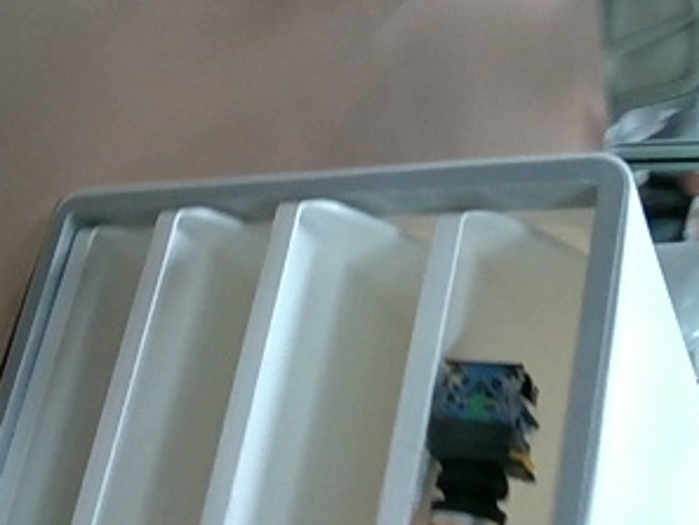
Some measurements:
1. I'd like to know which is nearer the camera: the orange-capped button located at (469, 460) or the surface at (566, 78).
The orange-capped button located at (469, 460) is nearer.
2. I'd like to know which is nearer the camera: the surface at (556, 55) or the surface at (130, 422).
The surface at (130, 422) is nearer.
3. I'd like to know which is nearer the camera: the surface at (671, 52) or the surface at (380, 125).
The surface at (380, 125) is nearer.
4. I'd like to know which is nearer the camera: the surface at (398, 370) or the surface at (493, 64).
The surface at (398, 370) is nearer.
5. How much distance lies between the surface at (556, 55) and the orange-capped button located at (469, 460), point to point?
Approximately 1.079 metres.
